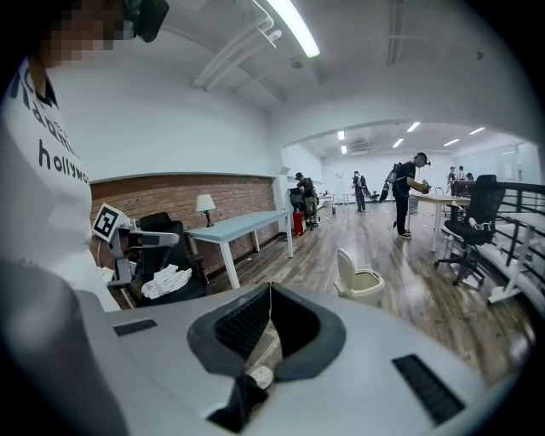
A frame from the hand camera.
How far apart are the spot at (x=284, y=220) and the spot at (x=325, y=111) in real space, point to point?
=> 2.54 metres.
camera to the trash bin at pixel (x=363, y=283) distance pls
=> 0.78 metres.
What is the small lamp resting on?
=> A light blue table
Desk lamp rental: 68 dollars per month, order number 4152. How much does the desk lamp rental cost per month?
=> 68 dollars
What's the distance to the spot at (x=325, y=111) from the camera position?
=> 2.01 metres.
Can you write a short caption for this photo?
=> A wide-angle view from a gripper shows a bright, wood-floored workspace with people working around tables.
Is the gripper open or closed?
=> The gripper looks partly open, with a gap between its dark jaws.
